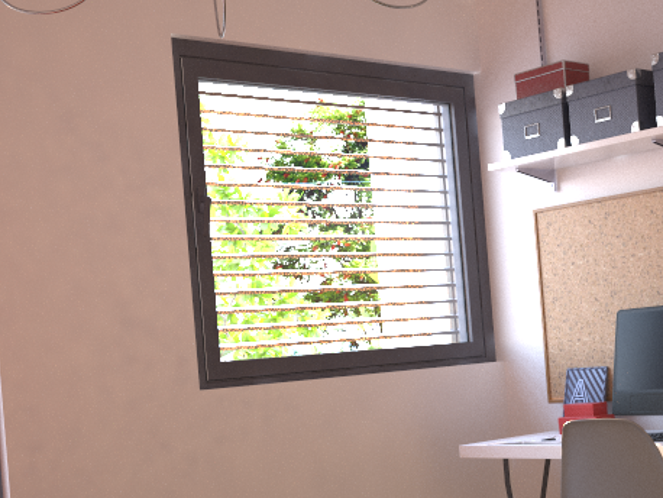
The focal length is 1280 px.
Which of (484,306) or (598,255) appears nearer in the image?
(598,255)

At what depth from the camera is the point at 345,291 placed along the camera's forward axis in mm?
5224

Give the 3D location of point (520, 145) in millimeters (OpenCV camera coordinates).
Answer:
(761, -417, 5162)

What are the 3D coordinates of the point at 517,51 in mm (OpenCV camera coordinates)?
(806, -852, 5569)

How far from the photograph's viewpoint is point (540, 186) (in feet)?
17.9

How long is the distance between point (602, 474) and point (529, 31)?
2143mm

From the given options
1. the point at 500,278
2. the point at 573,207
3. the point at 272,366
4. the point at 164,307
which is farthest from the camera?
the point at 500,278

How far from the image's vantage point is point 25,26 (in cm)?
442

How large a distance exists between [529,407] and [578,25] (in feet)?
5.36

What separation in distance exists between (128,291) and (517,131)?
5.59 feet

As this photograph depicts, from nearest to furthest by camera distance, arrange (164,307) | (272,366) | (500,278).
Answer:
(164,307)
(272,366)
(500,278)

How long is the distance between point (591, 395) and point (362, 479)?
0.99 m

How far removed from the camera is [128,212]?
4.57 metres

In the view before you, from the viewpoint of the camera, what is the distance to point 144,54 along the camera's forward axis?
4.69m

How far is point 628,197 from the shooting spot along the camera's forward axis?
5.03 meters

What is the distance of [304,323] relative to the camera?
16.7 ft

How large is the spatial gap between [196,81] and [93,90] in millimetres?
458

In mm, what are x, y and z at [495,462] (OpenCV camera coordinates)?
(718, 935, 5536)

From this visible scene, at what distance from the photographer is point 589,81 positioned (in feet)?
16.0

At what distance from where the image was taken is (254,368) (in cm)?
488

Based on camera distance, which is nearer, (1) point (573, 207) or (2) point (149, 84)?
(2) point (149, 84)

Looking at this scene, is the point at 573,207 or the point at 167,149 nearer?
the point at 167,149

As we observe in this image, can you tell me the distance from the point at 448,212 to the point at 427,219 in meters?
0.13
